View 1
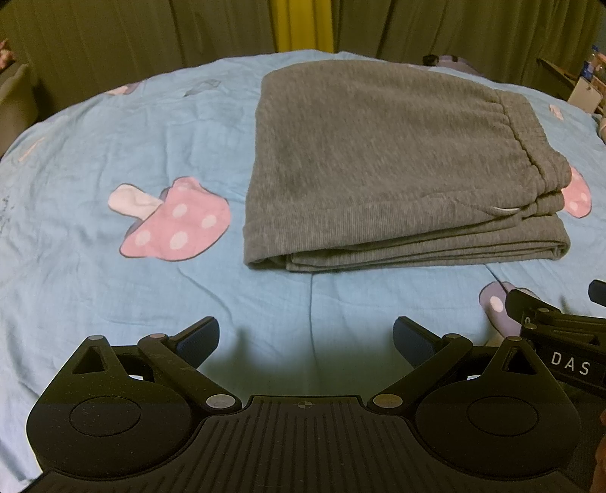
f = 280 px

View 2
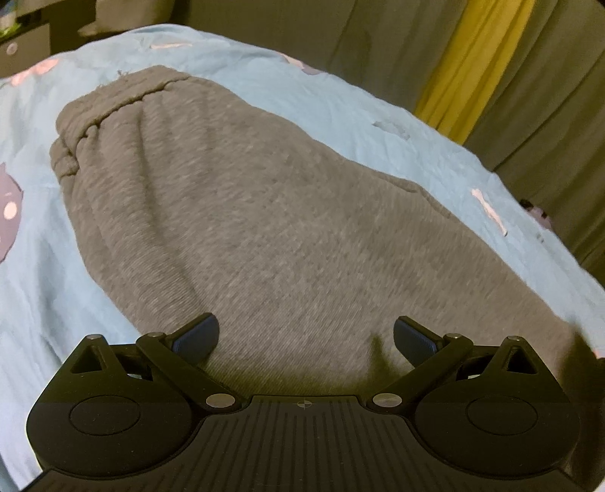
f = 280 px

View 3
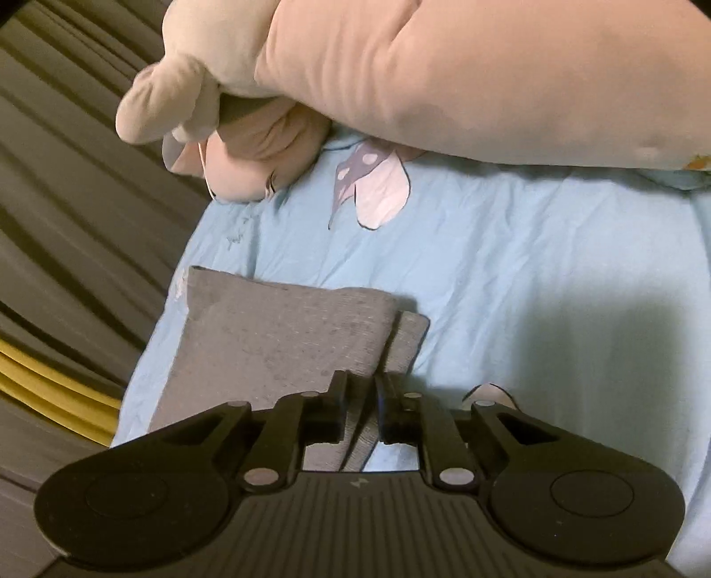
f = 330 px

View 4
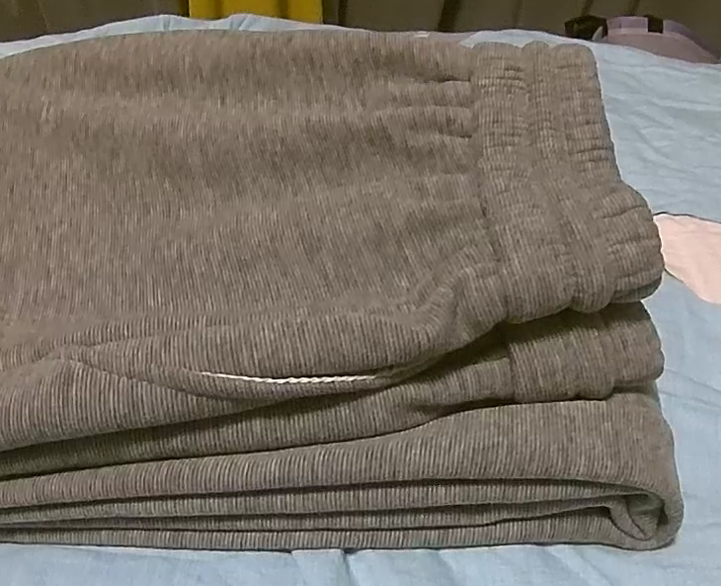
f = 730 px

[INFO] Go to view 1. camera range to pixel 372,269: 8.7 inches
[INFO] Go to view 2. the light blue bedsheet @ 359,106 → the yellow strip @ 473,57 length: 31.0 inches
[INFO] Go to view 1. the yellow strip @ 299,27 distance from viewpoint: 32.4 inches
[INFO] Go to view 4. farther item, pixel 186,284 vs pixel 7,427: Pixel 186,284
